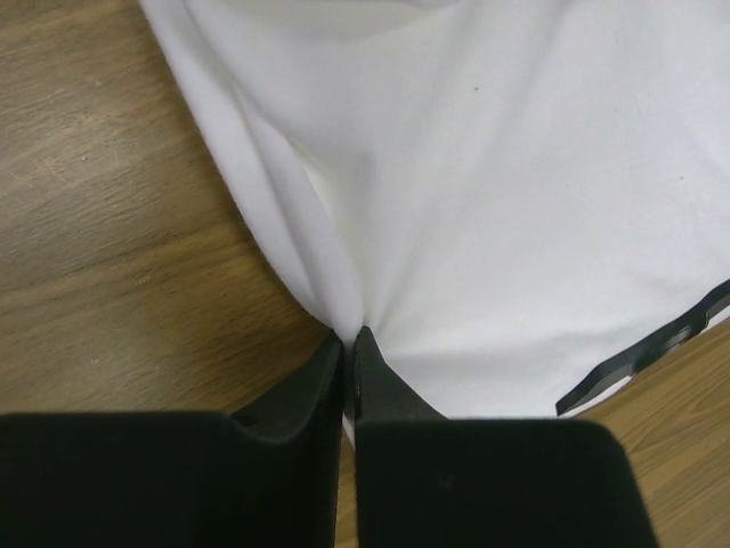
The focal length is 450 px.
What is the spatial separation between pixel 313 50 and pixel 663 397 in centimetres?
24.0

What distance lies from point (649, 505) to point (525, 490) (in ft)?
1.004

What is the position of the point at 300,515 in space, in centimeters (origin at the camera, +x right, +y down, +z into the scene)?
(-0.9, 3.3, 6.1)

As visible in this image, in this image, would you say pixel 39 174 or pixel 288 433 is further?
pixel 39 174

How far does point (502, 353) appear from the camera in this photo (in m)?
0.167

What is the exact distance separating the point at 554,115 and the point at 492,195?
3.3cm

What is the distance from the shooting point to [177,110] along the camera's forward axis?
0.374ft

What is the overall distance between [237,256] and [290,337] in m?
0.032

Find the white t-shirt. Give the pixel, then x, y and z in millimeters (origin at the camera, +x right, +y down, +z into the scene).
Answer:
[513, 171], at (49, -36, 149)

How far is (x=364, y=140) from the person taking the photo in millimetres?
126

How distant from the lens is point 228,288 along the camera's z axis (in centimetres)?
13.4

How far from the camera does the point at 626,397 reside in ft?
0.726

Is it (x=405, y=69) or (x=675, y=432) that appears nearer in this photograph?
(x=405, y=69)

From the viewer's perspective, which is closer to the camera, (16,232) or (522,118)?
(16,232)

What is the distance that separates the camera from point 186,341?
13.5cm

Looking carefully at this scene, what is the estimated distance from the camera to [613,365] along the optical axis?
195 mm

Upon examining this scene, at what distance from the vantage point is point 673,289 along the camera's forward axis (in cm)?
19.1

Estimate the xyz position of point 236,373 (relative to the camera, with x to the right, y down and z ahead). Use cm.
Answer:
(-4.2, 3.0, 14.4)
